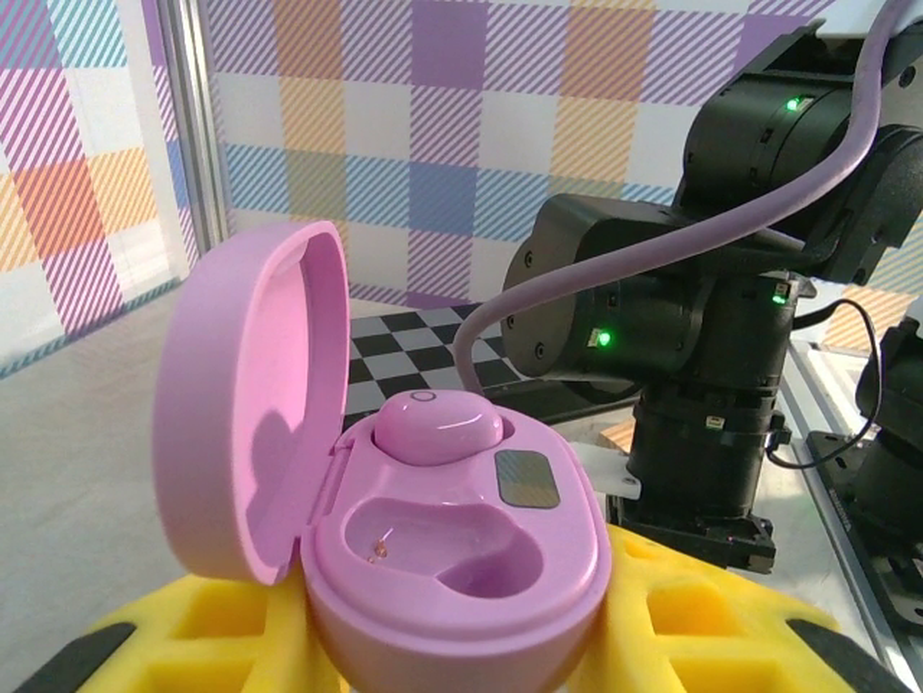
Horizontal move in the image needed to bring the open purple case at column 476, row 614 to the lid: left.
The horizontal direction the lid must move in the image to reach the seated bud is right.
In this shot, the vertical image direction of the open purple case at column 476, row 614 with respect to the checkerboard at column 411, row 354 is down.
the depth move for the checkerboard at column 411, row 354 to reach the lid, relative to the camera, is closer
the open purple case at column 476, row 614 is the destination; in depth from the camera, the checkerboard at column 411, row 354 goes closer
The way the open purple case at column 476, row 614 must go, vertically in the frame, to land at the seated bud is up.
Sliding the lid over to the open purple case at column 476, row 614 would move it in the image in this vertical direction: down.
